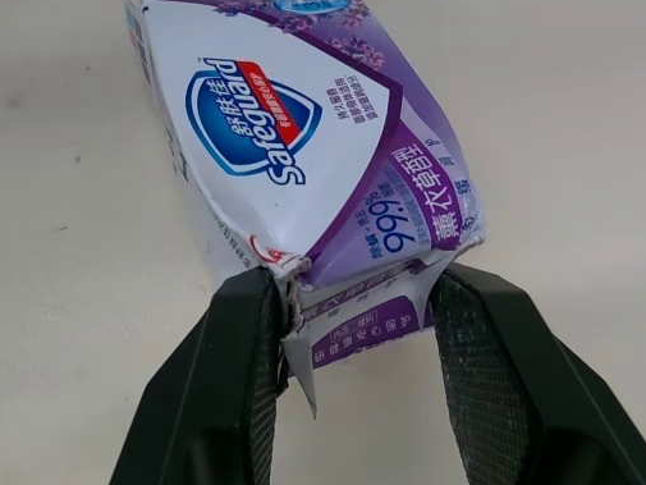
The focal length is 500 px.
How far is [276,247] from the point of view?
89 mm

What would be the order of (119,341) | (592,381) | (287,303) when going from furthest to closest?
1. (119,341)
2. (287,303)
3. (592,381)

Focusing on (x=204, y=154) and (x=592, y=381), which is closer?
(x=592, y=381)

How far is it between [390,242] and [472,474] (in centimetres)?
4.0

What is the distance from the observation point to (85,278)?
141 millimetres

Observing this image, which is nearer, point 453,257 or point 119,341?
point 453,257

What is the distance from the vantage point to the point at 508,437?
0.216ft

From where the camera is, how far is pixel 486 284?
82 millimetres

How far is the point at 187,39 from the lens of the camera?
0.123 m

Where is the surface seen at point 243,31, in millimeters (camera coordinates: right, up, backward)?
(-20, 54, -127)

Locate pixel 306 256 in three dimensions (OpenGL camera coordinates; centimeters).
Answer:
(-0.3, -0.2, -8.7)

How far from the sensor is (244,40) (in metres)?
0.125

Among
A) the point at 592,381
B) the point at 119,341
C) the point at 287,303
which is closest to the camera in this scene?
the point at 592,381

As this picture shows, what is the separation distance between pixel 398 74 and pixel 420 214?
44mm

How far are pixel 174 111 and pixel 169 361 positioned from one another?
62 millimetres

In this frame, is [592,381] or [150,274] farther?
[150,274]

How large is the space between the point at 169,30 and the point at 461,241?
0.294 feet

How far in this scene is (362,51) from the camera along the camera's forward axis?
0.408 ft

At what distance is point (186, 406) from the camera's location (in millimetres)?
61

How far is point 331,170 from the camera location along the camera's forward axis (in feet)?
0.325

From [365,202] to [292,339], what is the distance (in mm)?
29

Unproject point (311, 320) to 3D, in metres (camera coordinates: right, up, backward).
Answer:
(-0.002, -0.014, -0.092)

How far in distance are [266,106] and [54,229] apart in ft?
0.259
